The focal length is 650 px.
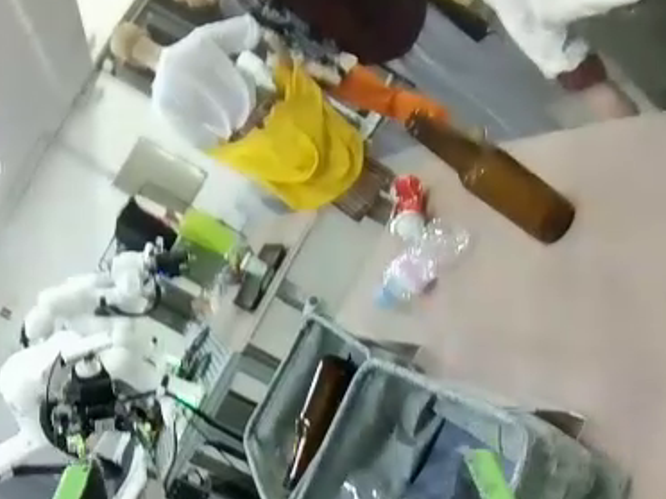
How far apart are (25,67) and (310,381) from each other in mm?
3838

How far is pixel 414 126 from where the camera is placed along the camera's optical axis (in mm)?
608

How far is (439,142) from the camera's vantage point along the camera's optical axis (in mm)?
603

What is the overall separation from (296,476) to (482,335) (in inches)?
12.94

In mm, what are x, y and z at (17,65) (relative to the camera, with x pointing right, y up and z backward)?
(-1995, 1226, -3738)

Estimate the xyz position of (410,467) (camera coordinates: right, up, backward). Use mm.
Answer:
(81, -216, -622)

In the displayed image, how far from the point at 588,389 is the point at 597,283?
10.6cm

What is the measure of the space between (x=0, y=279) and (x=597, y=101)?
529.7 centimetres

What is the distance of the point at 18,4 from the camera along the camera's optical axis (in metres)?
3.258

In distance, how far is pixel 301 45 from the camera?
2125 millimetres

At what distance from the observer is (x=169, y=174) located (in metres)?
5.366

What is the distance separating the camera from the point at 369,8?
1.905 metres

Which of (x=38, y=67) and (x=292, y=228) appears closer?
(x=292, y=228)

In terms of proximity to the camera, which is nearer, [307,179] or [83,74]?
[307,179]

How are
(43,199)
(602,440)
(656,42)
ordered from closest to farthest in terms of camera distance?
1. (602,440)
2. (656,42)
3. (43,199)

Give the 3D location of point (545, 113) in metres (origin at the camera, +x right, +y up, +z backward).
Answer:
(0.735, 0.473, -2.144)

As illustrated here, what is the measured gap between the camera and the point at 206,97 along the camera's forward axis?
7.694ft

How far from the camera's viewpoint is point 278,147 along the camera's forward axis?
7.796 feet

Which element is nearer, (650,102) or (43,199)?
(650,102)

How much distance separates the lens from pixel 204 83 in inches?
91.94

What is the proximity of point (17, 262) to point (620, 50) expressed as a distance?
17.487 feet

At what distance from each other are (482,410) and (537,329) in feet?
0.621

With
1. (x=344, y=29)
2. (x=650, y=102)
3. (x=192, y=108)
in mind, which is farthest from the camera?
(x=192, y=108)
